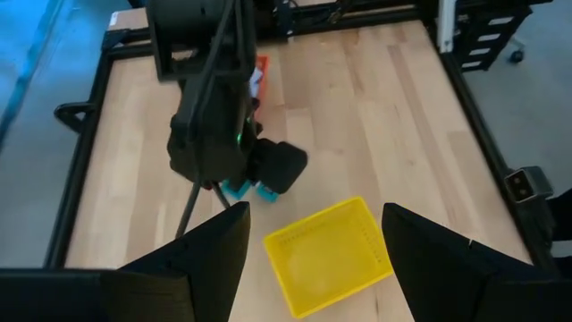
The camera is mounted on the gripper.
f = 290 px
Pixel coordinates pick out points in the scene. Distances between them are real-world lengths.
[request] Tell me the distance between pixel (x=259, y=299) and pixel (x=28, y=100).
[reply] 223.2 centimetres
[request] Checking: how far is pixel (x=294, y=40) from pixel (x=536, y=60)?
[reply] 179.7 centimetres
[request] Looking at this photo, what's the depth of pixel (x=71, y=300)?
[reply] 3.6 centimetres
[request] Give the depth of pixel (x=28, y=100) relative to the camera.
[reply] 182.9 centimetres
